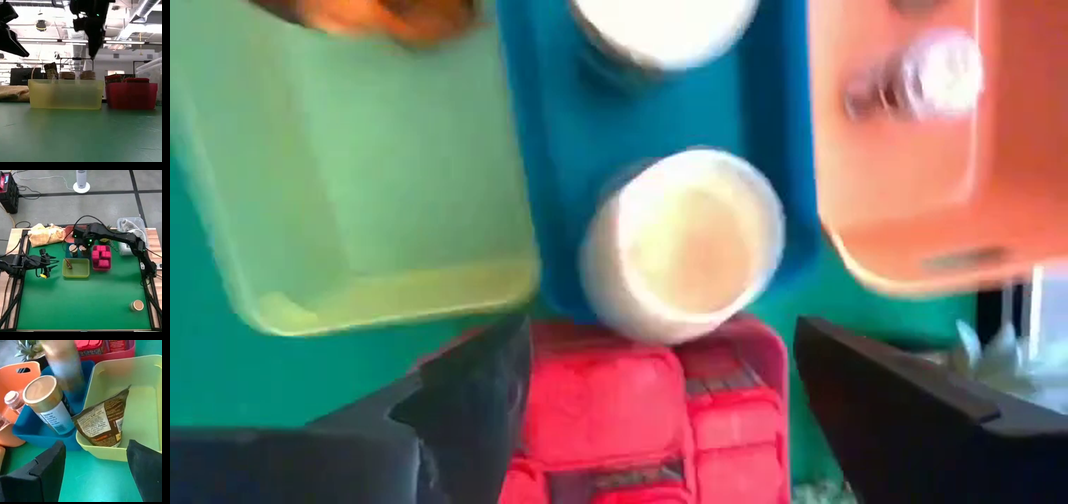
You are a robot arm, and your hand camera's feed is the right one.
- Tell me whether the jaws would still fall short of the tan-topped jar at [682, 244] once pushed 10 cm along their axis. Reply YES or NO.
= NO
